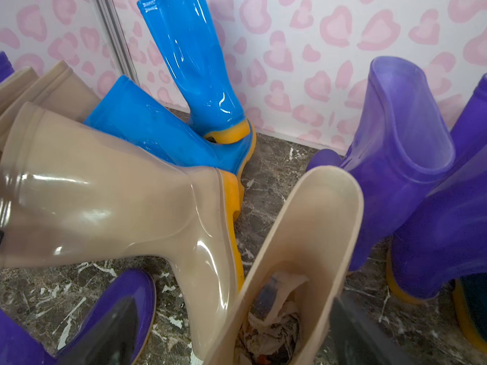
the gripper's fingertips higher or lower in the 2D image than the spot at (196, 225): lower
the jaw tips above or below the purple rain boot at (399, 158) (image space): below
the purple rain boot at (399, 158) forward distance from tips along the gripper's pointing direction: 110 millimetres
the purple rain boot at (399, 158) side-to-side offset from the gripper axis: 128 millimetres right
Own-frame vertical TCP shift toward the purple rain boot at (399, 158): up
